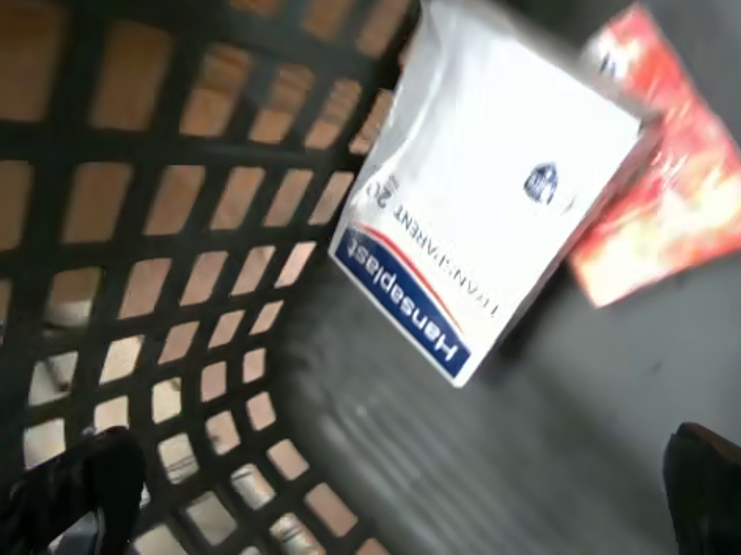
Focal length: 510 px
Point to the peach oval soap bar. I don't see any peach oval soap bar in this image.
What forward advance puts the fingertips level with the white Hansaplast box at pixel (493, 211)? approx. 9.3 cm
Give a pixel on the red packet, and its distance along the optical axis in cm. (674, 164), 15.8 cm
